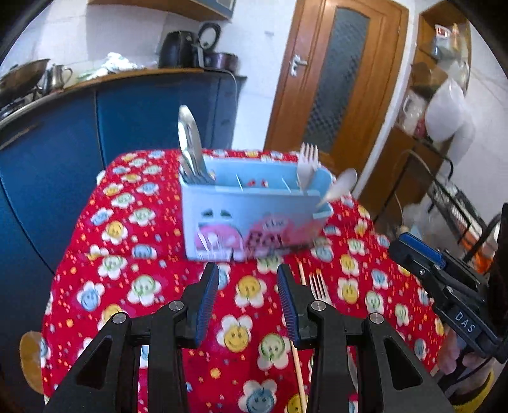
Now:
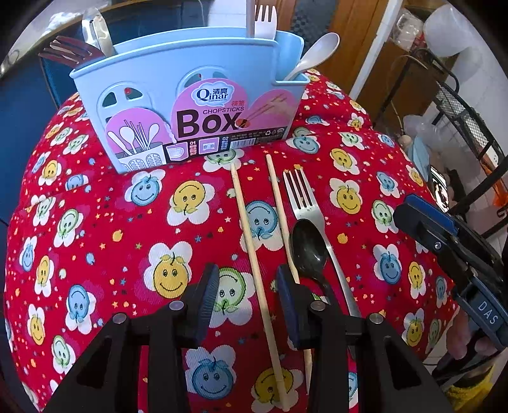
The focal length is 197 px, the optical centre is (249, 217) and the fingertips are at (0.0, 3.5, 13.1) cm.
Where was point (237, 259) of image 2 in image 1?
[280, 330]
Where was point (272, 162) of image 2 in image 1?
[302, 269]
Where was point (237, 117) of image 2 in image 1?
[284, 237]
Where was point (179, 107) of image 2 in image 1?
[252, 229]
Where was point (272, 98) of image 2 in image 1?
[307, 225]
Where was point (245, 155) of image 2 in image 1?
[284, 261]
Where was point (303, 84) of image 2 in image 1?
[328, 213]
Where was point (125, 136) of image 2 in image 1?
[210, 239]
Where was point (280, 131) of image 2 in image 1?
[307, 243]
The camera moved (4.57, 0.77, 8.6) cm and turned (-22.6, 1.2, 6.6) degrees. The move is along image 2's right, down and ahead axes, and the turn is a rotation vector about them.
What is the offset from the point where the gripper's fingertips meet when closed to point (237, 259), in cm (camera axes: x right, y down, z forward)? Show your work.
Match in image 1: (280, 330)
Lens distortion: too large to triangulate
Depth ≈ 12.9 cm
Right of the camera = (x - centre x) * depth / focal length = (237 - 249) * 12.9 / 197 = -0.8 cm
Down from the camera = (y - centre y) * depth / focal length = (259 - 217) * 12.9 / 197 = 2.8 cm
From the fingertips = (right, down, depth) - fingertips = (-0.8, 2.8, 12.9) - (0.0, 3.5, 13.1) = (-0.8, -0.7, -0.2) cm
Between the fingers? yes
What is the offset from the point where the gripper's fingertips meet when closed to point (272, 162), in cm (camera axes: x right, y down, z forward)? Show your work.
Match in image 1: (302, 269)
Lens distortion: too large to triangulate
Depth ≈ 16.2 cm
Right of the camera ≈ 1.9 cm
Down from the camera ≈ -4.7 cm
From the fingertips = (right, down, depth) - fingertips = (1.9, -4.7, 16.2) - (0.0, 3.5, 13.1) = (1.9, -8.2, 3.1) cm
Between the fingers? no
